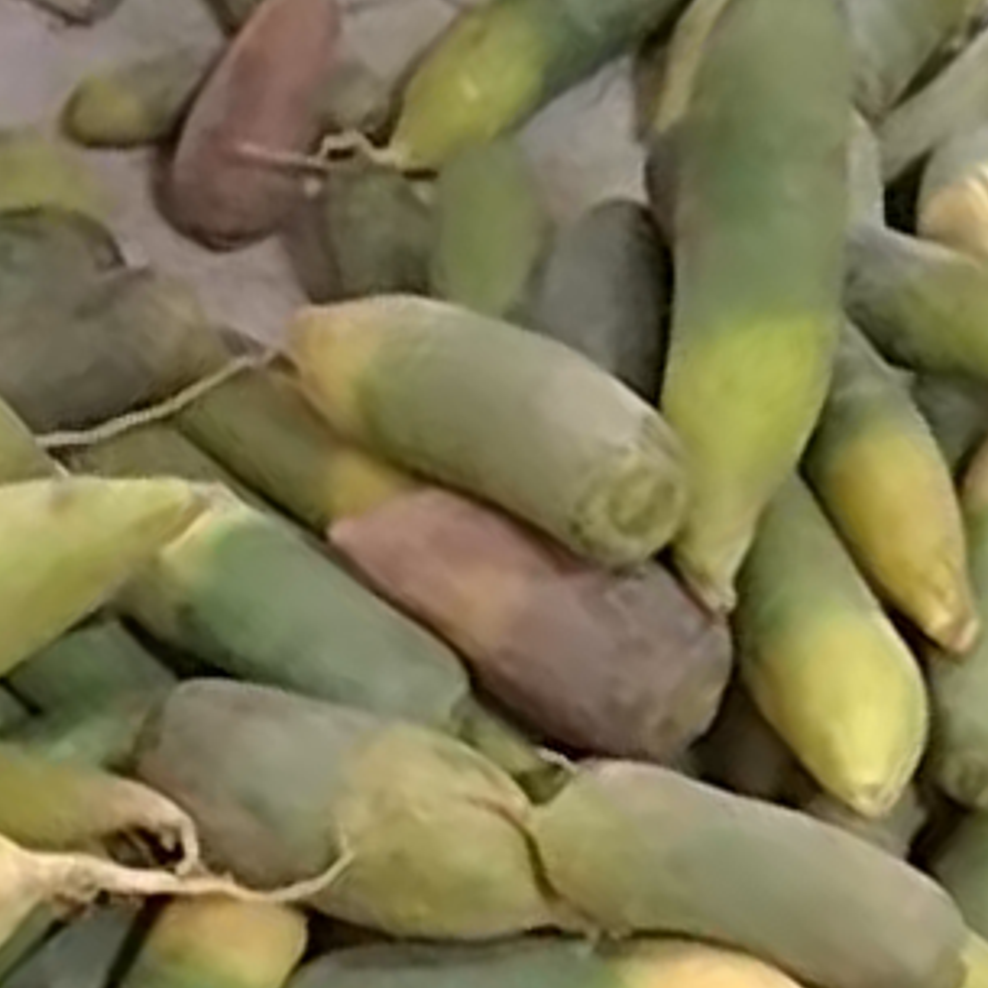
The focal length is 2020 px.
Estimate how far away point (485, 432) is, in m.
0.663
